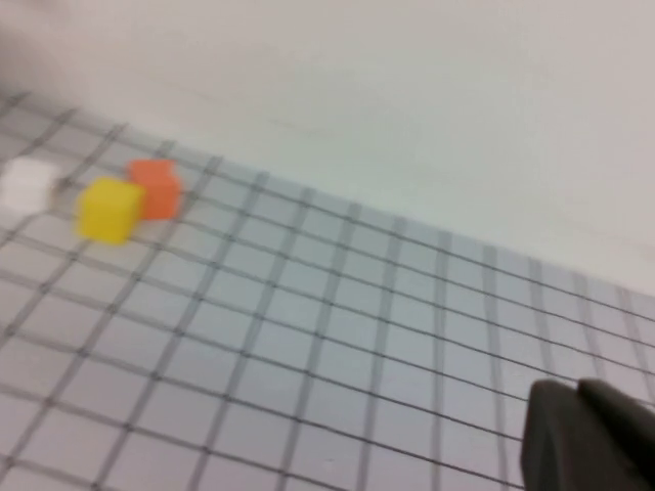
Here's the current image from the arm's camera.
- how far away is the spot at (108, 143) from the camera in this shot
A. 27 centimetres B. 13 centimetres C. 59 centimetres
- C.
- how far away is the spot at (71, 454) from the camera in this shot
A. 59 centimetres B. 21 centimetres C. 35 centimetres D. 98 centimetres
- C.
- how far away is the spot at (336, 352) from the camera in this shot
A. 16 centimetres B. 27 centimetres C. 47 centimetres D. 9 centimetres
- C.
- how far away is the spot at (294, 85) from the camera in this shot
A. 57 centimetres B. 94 centimetres C. 157 centimetres
- A.
- how far away is the spot at (249, 359) from the camera in this shot
A. 12 centimetres B. 23 centimetres C. 44 centimetres D. 85 centimetres
- C.
- how far away is the spot at (483, 286) from the camera in this shot
A. 88 centimetres B. 40 centimetres C. 59 centimetres D. 27 centimetres
- C.
